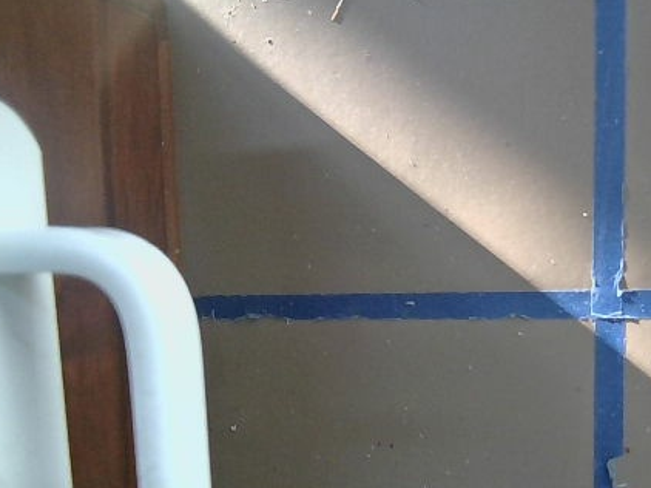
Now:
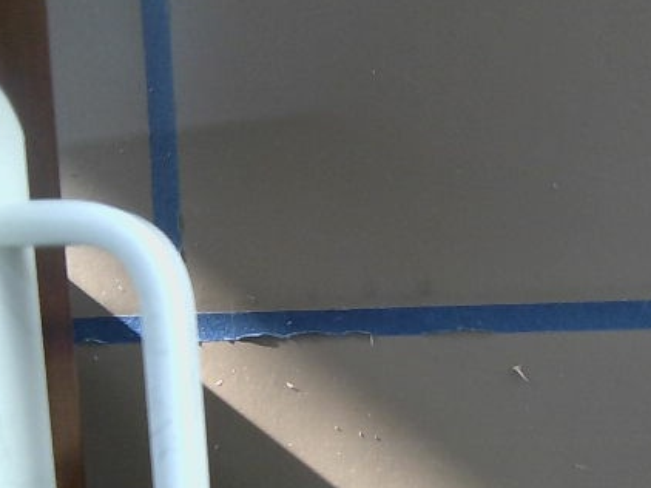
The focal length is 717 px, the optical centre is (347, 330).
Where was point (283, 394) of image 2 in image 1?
out of view
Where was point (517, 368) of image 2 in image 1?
out of view
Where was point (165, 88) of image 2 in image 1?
[617, 50]
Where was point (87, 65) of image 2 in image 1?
[529, 27]
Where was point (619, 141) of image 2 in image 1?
out of view
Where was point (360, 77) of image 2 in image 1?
out of view
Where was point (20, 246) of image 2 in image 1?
moved
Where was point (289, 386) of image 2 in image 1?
out of view
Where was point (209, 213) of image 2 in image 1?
out of view
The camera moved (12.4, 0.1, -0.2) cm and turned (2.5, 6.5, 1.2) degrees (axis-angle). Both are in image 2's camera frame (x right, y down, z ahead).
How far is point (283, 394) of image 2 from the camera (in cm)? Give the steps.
Match in image 1: out of view, so can't triangulate
Depth by eye ≈ 25.6 cm
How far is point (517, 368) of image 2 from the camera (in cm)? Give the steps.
Match in image 1: out of view, so can't triangulate
Depth by eye ≈ 24.6 cm
